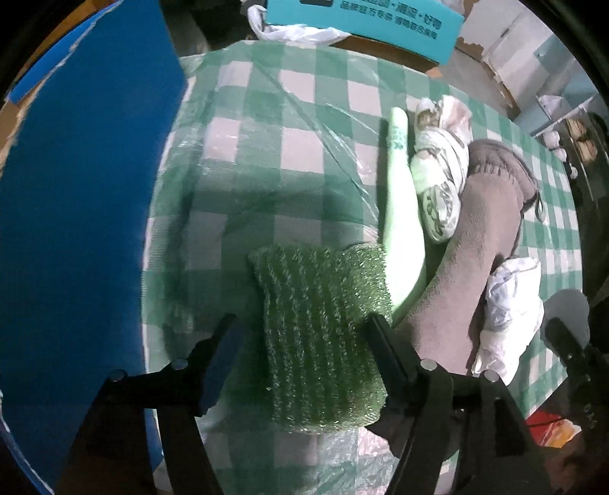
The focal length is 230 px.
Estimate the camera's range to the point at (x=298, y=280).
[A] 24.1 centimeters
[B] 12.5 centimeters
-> [B]
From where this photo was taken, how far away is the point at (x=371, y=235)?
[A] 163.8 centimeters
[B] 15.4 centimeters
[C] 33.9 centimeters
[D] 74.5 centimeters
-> [B]
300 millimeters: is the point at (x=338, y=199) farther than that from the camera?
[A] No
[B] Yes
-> [A]
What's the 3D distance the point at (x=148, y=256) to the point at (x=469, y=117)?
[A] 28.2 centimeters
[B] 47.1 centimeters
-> [A]
